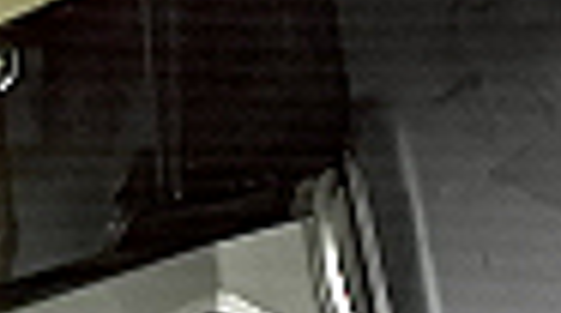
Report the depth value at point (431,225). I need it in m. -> approximately 0.411 meters
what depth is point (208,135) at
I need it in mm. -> approximately 514 millimeters
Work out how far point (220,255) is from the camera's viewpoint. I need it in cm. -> approximately 28.2 centimeters
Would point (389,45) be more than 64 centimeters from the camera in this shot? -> no
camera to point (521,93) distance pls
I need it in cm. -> approximately 39.5 centimeters
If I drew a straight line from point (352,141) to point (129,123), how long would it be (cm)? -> approximately 23.2 centimeters
